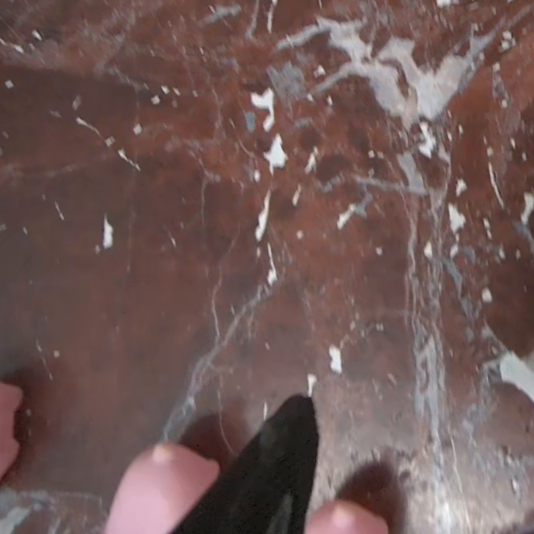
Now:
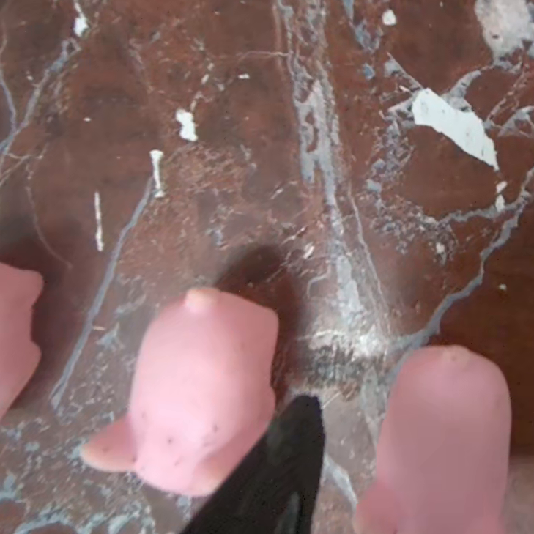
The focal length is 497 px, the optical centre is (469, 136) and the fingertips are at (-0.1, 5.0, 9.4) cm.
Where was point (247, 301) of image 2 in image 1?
[371, 514]
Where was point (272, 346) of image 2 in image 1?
out of view
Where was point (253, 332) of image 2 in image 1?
out of view
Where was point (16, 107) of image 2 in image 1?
[220, 330]
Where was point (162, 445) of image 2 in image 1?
out of view
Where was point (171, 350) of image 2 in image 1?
out of view
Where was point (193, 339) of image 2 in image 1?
out of view
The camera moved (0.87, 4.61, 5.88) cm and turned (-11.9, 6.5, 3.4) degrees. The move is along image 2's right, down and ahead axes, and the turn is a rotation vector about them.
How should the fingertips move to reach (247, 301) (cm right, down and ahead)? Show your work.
In image 1: (371, 514)
Lens distortion: small
With the camera's turn undone = (371, 514) rotated by (11.9, -6.5, -3.4) degrees = (344, 384)
Disparity in x = 344 − 247 = 97 px
Pixels from centre = 344 − 469 = -125 px
Depth = (focal length × move right − pixels from centre × move ahead) / disparity = (497 × 0.87 − (-125) × 5.88) / 97 = (432.39 − (-735)) / 97 = 1167.39 / 97 = 12.0 cm
Right of the camera ≈ -5.4 cm
Down from the camera ≈ 3.8 cm
Offset = (right, down, depth) − fingertips = (-5.4, 3.8, 12.0) − (-0.1, 5.0, 9.4) = (-5.3, -1.2, 2.6) cm
Between the fingers? no
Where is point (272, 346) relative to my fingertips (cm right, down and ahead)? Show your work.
In image 1: out of view, so can't triangulate
Depth ≈ 12.5 cm
Right of the camera ≈ -5.0 cm
Down from the camera ≈ 5.0 cm
Offset = (right, down, depth) − fingertips = (-5.0, 5.0, 12.5) − (-0.1, 5.0, 9.4) = (-4.9, 0.0, 3.1) cm
Between the fingers? no
